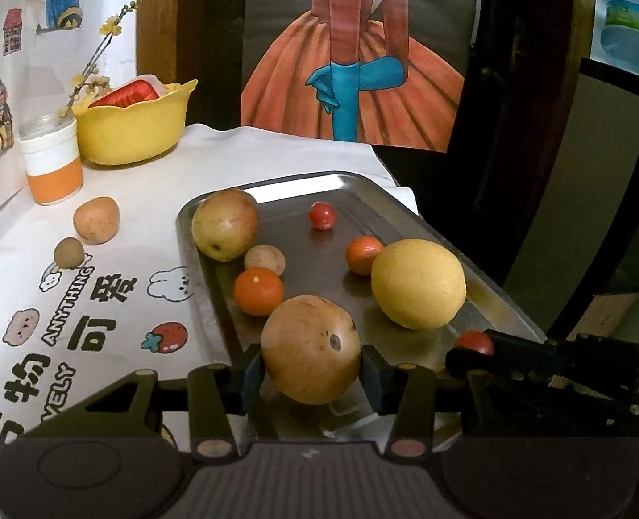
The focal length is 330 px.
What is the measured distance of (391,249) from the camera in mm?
201

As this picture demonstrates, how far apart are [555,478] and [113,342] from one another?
0.737ft

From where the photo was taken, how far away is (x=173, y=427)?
0.142 meters

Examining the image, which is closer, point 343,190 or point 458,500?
point 458,500

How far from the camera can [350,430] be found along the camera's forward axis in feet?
0.504

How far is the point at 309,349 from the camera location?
0.434ft

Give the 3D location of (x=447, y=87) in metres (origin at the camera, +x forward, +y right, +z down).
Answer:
(0.786, 0.358, -0.482)

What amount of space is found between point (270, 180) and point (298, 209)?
0.050 metres

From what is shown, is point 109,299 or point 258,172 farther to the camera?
point 258,172

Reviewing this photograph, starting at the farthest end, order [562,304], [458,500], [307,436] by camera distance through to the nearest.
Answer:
[562,304] > [307,436] > [458,500]

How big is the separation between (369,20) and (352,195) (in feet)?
1.990

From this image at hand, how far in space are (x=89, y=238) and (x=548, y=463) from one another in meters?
0.324

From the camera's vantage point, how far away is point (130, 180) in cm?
37.3

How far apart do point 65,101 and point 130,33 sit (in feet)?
0.628

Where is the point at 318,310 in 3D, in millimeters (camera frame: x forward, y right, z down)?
(144, 0, 22)

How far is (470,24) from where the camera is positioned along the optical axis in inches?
26.39

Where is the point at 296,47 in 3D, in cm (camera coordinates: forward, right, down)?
(67.7, -5.1, -51.1)

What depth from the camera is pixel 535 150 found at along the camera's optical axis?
682 mm

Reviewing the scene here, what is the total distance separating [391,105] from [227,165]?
1.868 ft

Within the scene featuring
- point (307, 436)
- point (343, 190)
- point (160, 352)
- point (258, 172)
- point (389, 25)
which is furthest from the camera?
point (389, 25)

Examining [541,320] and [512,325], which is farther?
[541,320]

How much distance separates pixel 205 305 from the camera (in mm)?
202

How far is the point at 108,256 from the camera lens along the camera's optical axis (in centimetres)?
24.7
